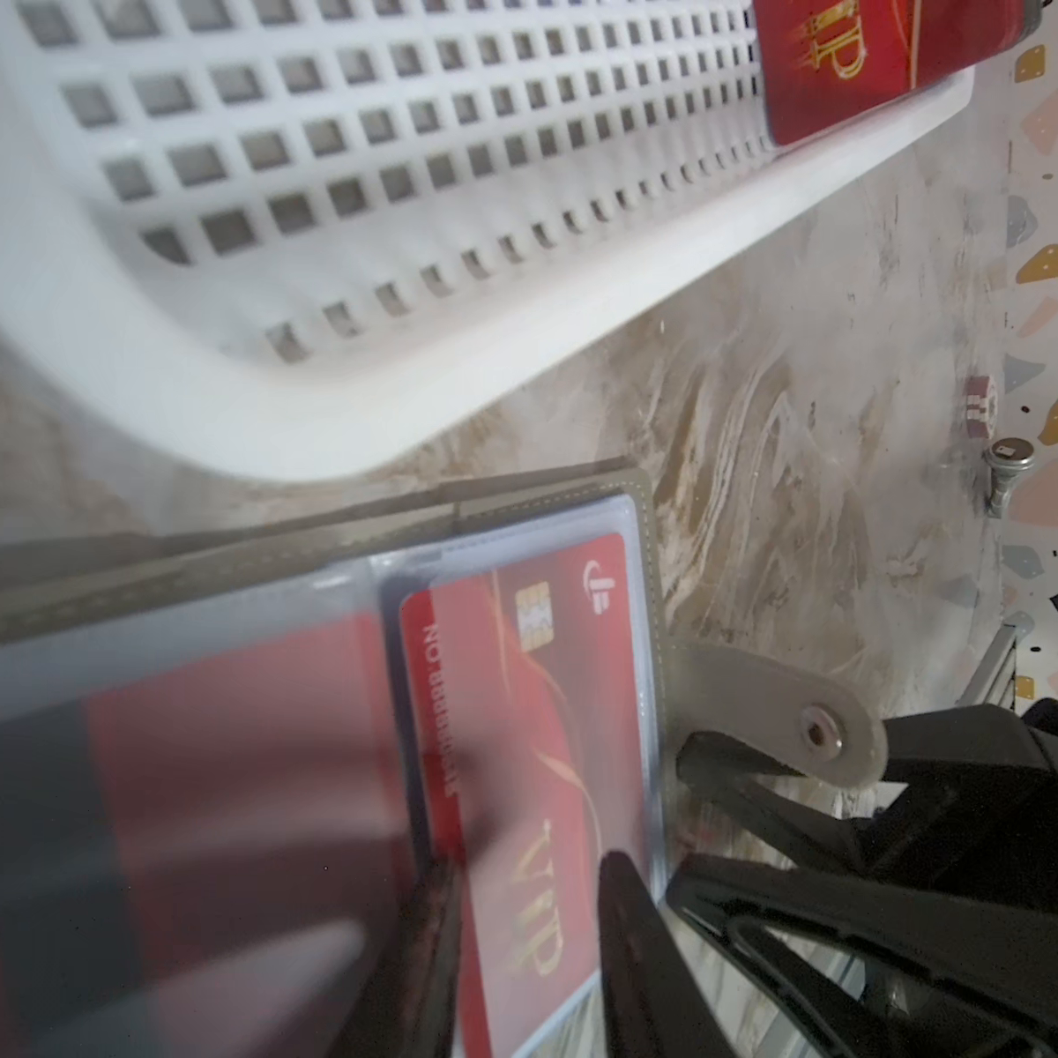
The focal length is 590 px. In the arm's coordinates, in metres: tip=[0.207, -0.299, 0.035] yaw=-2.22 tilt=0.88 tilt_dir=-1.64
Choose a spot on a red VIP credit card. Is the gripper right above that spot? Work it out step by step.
Red VIP credit card: pixel (536, 733)
Spot straight below the gripper: (470, 851)
Offset right in the picture ≈ 0.017 m
Offset up in the picture ≈ 0.016 m
Picture right, in the arm's axes = (cos(yaw), sin(yaw)) = (cos(-2.22), sin(-2.22)) = (-0.605, -0.797)
Picture up, in the arm's axes = (-sin(yaw), cos(yaw)) = (0.797, -0.605)
Move = offset right × picture right + offset up × picture up = 0.017 × (-0.605, -0.797) + 0.016 × (0.797, -0.605) = (0.002, -0.023) m
Target = tip + move = (0.207, -0.299) + (0.002, -0.023) = (0.209, -0.322) m
Distance to move = √(0.002² + (-0.023)²) = 0.023 m
Lined up (within 0.02 m)? 0.023 ≥ 0.02, so no
